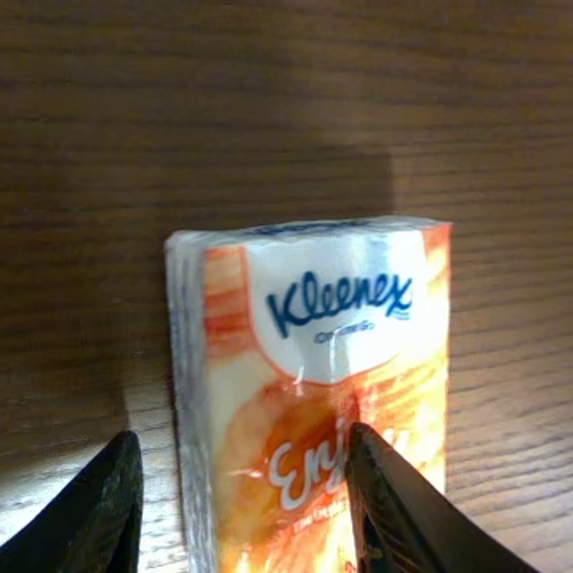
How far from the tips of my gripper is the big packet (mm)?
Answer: 36 millimetres
